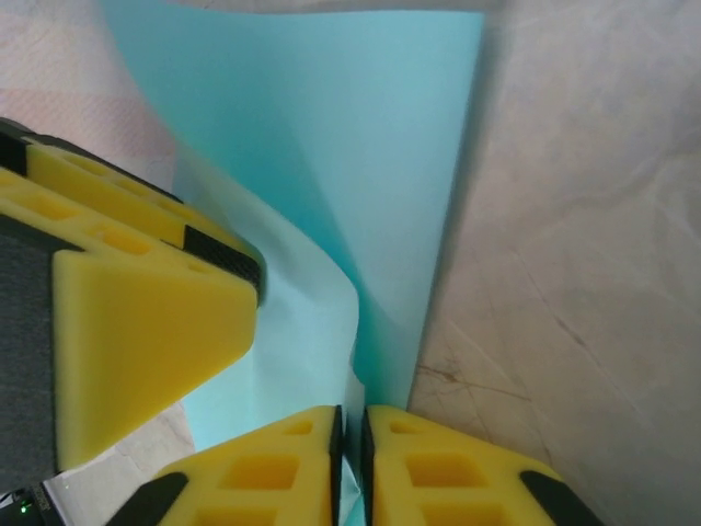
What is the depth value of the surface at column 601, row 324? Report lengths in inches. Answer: 2.4
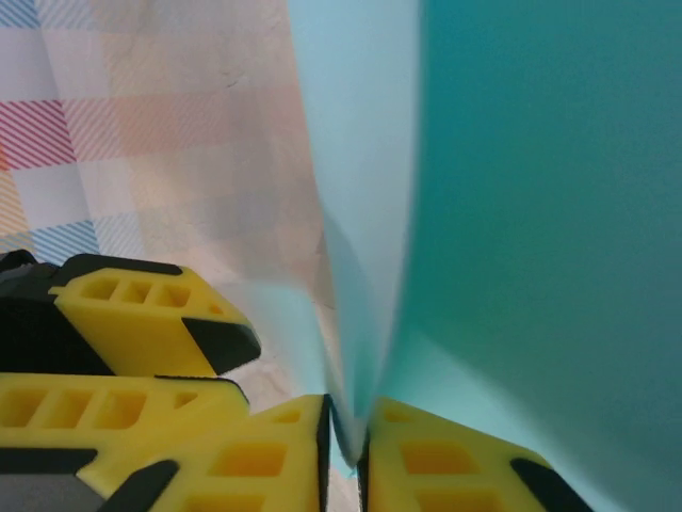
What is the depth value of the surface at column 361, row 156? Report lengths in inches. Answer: 4.3
